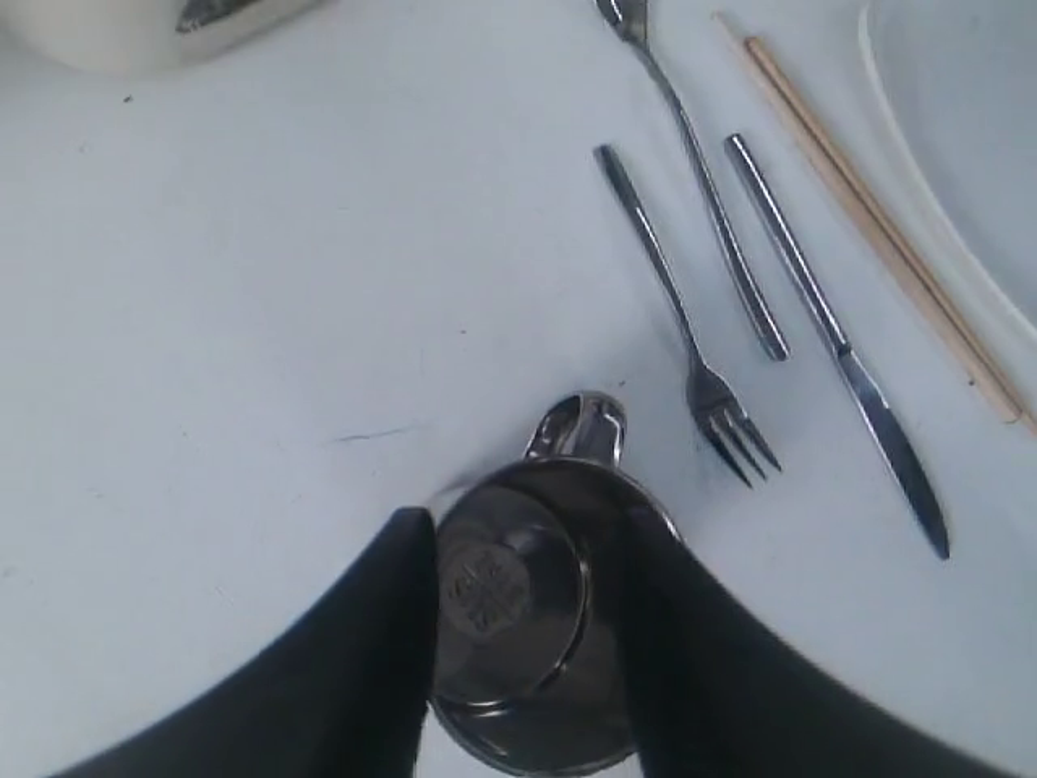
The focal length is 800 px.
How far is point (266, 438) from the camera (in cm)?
27.5
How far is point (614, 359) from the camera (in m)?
0.325
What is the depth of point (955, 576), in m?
0.342
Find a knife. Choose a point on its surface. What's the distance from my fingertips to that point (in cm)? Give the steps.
Where the fingertips would meet: pixel (526, 566), depth ≈ 12.0 cm
Knife: pixel (883, 425), depth ≈ 35.2 cm
Ahead = object depth - fingertip depth = 35.2 - 12.0 = 23.2 cm
Right of the fingertips ≈ 15.9 cm
Down from the fingertips ≈ 0.0 cm
Straight-line distance = √(ahead² + right² + down²) = √(23.2² + 15.9² + 0.0²) = 28.1 cm
